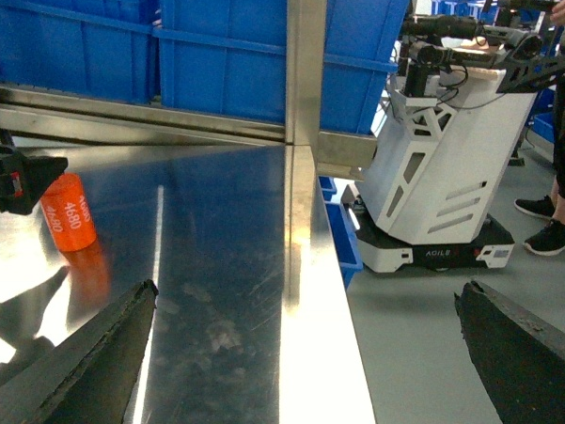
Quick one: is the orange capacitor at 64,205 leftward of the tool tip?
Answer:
Yes.
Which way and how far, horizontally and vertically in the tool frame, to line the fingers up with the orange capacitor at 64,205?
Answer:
Left: 24.2 cm / down: 13.9 cm.
